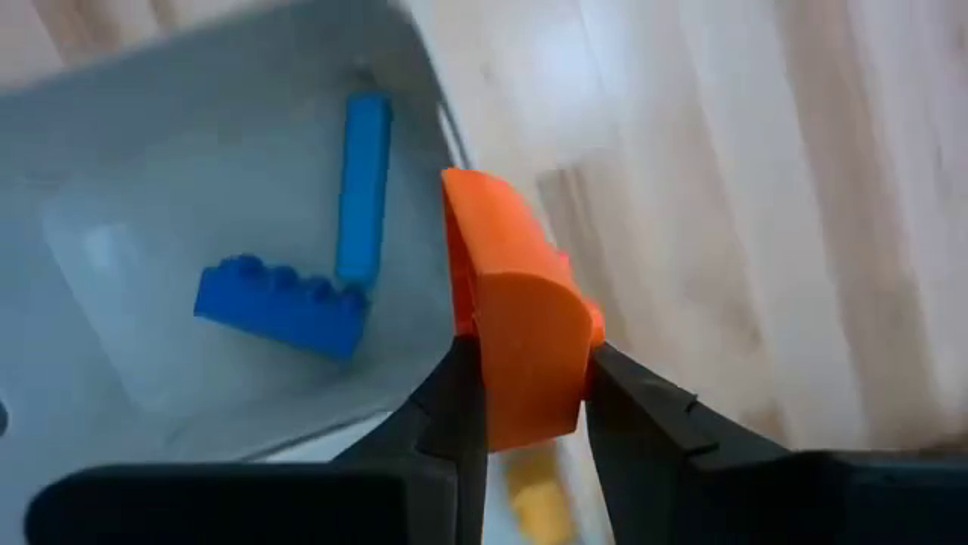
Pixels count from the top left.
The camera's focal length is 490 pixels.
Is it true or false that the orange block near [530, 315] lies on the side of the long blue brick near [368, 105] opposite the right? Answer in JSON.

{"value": "false"}

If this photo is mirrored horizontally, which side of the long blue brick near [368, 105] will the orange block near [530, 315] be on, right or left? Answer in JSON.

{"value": "left"}

